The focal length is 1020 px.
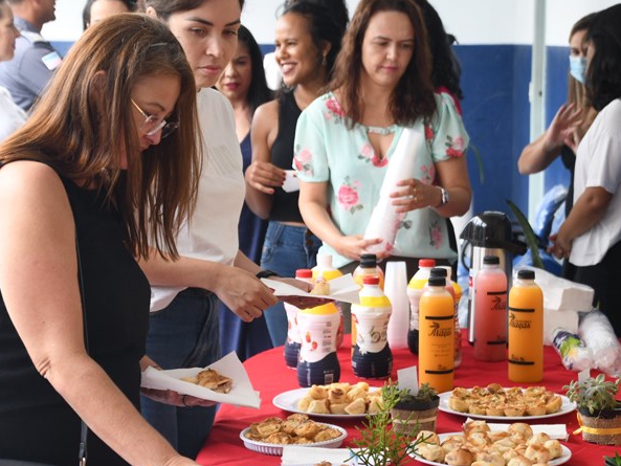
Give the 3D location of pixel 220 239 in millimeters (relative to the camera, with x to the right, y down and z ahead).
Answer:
(-202, 14, 2302)

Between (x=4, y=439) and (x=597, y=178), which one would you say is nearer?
(x=4, y=439)

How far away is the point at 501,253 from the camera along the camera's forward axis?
2.63 meters

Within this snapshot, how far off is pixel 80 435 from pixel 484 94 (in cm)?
713

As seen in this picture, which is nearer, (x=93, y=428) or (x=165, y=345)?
(x=93, y=428)

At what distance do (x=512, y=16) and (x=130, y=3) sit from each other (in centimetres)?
464

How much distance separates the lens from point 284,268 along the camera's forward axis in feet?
11.6

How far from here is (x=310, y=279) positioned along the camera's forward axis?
2.49 m

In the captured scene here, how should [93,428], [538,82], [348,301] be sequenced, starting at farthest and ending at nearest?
[538,82]
[348,301]
[93,428]

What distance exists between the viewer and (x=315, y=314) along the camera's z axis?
2.23m

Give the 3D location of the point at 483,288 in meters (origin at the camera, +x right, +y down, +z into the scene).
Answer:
(0.41, 0.13, 2.41)

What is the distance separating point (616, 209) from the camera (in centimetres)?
365

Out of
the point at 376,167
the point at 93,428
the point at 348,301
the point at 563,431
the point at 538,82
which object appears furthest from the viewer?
the point at 538,82

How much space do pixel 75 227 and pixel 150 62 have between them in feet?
0.92

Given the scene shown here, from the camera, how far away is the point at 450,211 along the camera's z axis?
311 cm

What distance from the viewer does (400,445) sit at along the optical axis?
5.77 ft

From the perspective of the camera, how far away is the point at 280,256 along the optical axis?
354 centimetres

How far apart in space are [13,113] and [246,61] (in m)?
1.14

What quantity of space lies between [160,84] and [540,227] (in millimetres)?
3387

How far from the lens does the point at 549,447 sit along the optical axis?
67.0 inches

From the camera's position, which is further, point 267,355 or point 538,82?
point 538,82

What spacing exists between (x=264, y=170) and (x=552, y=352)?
1388mm

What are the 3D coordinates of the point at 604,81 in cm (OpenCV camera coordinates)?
(105, -54, 364)
